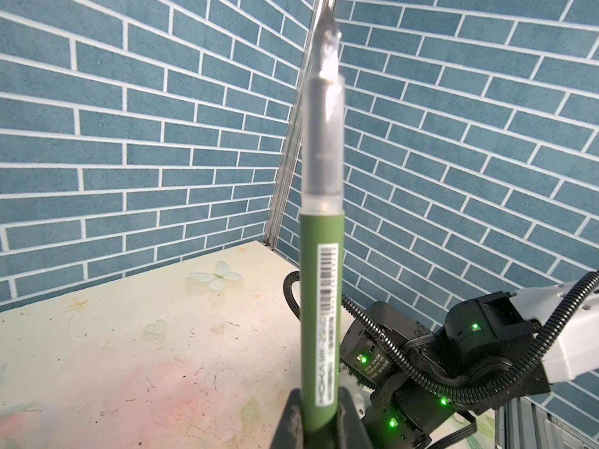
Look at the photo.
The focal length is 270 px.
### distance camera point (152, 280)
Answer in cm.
The camera is 58.7 centimeters from point (152, 280).

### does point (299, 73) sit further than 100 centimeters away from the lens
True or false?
false

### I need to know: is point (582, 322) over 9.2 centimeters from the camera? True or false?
true

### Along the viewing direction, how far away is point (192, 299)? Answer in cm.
Its depth is about 56.5 centimeters.

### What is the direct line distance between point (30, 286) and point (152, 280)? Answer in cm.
Somewhere around 17.7 centimeters.

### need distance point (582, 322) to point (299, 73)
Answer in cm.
roughly 72.8 centimeters

